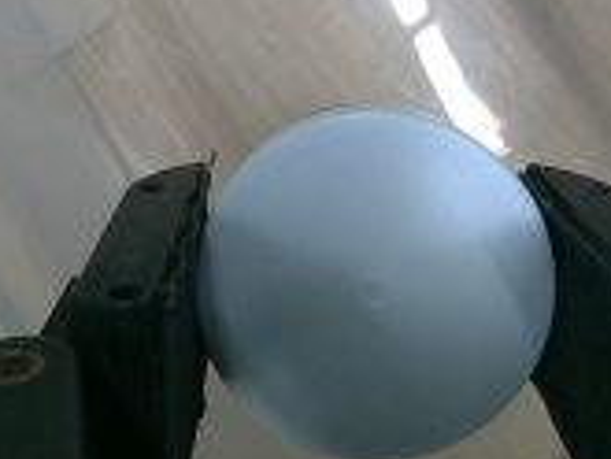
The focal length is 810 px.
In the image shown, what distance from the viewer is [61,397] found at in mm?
65

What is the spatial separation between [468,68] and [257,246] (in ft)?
0.349

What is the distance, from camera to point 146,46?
179 mm

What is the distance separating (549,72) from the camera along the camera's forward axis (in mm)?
179

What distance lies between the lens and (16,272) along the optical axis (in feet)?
0.606

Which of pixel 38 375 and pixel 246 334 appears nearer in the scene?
pixel 38 375

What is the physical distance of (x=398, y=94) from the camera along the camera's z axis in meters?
0.179

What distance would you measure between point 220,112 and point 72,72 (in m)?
0.035

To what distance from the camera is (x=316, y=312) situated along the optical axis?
87 mm

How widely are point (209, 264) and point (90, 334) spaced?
0.067ft

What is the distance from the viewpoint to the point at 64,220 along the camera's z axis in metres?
0.183

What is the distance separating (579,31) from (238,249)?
0.121 meters

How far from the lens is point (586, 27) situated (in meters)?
0.178

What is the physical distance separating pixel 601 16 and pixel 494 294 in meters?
0.115

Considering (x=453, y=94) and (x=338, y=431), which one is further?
(x=453, y=94)

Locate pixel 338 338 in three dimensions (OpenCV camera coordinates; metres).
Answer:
(0.004, 0.012, 0.087)

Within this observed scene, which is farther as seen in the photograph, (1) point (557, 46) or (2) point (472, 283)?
(1) point (557, 46)

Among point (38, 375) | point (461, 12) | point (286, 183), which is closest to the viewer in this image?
point (38, 375)

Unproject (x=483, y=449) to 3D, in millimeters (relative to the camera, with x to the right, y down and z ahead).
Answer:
(40, 50, 188)

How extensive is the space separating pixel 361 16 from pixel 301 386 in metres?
0.111

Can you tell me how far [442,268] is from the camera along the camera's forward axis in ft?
0.284

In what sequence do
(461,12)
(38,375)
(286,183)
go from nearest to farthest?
(38,375) < (286,183) < (461,12)

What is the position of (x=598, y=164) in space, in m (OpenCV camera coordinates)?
(0.066, -0.015, 0.181)
